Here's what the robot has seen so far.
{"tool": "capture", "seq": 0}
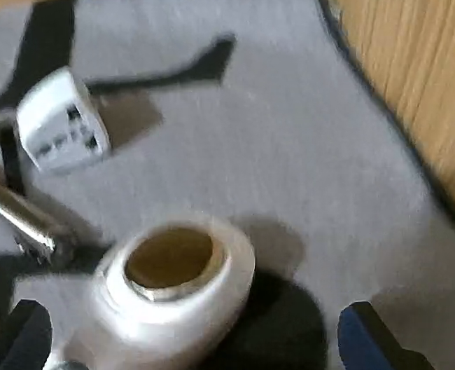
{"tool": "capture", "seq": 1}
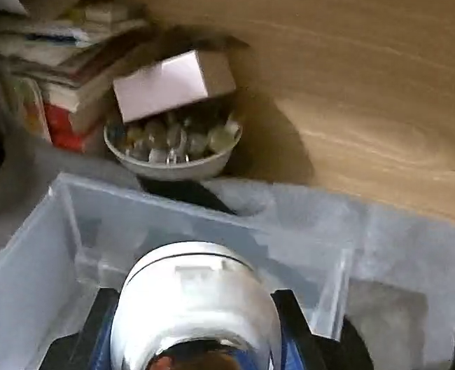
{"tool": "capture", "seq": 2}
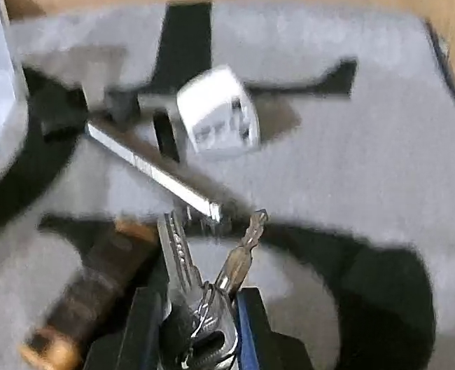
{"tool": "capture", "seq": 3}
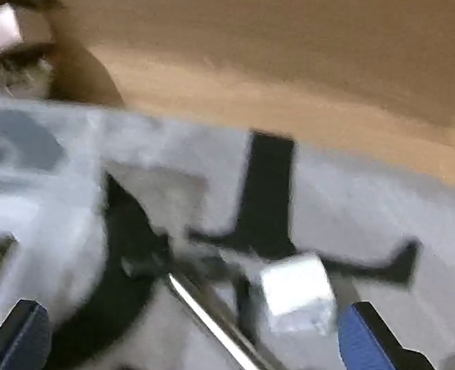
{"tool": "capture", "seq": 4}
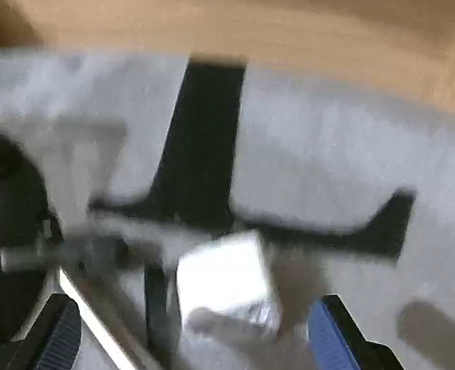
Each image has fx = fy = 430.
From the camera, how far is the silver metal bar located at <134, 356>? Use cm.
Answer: 15.8
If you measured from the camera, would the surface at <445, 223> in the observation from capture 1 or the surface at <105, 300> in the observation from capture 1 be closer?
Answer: surface at <105, 300> in the observation from capture 1
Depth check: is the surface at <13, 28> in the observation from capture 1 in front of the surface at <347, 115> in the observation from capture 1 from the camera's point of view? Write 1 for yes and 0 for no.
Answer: 1
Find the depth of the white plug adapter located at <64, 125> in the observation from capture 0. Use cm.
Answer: 17.9
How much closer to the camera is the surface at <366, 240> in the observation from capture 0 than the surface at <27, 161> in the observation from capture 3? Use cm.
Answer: 11.6
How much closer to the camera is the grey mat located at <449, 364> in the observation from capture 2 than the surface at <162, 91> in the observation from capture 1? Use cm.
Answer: 15.8
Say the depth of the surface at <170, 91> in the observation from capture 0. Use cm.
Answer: 23.4
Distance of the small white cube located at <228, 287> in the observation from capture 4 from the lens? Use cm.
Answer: 15.7
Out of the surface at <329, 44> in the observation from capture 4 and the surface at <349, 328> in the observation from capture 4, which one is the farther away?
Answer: surface at <329, 44> in the observation from capture 4
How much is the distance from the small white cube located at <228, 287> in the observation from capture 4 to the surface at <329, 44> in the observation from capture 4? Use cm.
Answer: 23.5
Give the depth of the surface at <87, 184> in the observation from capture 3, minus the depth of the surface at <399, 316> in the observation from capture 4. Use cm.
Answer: 10.3
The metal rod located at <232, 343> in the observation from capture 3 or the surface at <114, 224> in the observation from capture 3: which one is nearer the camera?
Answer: metal rod located at <232, 343> in the observation from capture 3
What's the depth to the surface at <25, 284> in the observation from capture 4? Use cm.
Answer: 18.3
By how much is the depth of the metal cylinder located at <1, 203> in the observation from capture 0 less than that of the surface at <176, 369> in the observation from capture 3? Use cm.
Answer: 4.6
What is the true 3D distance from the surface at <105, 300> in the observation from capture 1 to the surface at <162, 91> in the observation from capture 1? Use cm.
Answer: 21.8
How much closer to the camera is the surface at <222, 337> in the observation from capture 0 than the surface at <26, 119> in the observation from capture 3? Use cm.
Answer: 12.6
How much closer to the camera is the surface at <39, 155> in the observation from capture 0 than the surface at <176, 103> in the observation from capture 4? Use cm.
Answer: 8.9
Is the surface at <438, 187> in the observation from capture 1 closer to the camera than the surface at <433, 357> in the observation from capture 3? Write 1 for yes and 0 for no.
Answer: 0
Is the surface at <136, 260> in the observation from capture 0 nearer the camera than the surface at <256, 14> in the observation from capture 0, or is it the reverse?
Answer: surface at <136, 260> in the observation from capture 0
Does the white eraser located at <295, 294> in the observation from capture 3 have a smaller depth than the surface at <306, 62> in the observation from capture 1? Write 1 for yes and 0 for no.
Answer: 1
